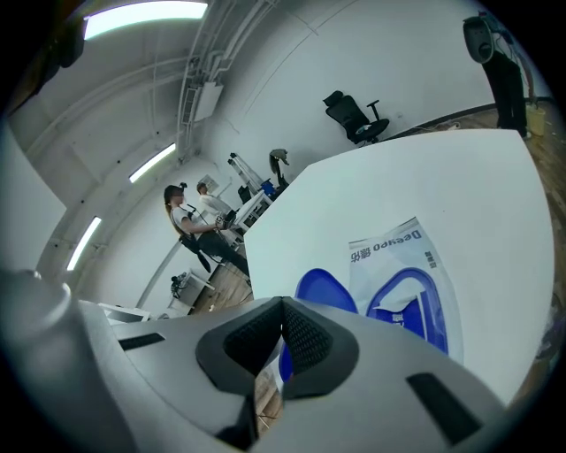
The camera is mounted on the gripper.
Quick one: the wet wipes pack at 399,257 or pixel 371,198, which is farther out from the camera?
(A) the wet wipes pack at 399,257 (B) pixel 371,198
B
